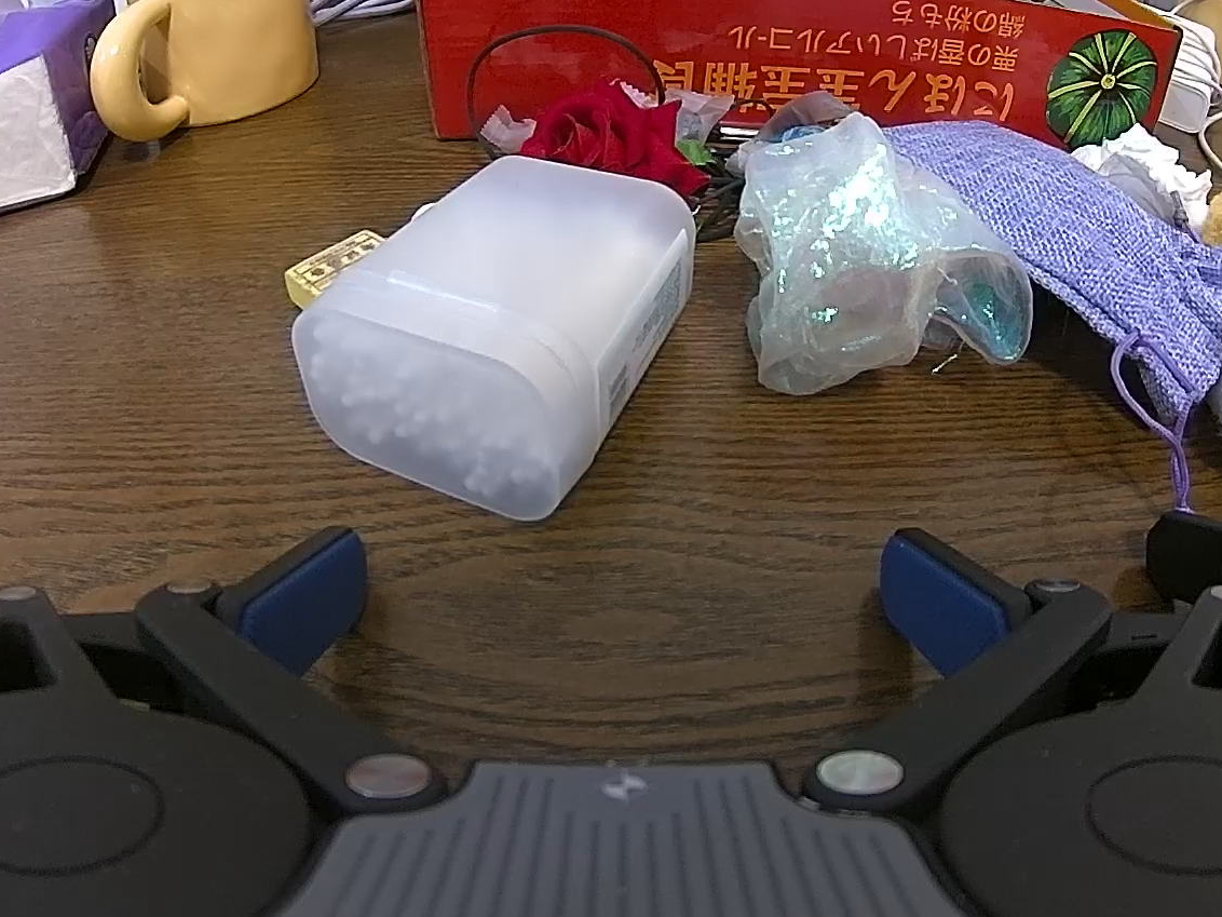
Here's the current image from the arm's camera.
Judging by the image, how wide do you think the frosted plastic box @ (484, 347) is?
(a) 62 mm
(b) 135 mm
a
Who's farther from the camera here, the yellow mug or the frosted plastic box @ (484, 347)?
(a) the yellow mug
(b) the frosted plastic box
a
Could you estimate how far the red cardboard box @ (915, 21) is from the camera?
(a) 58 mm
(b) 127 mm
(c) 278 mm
c
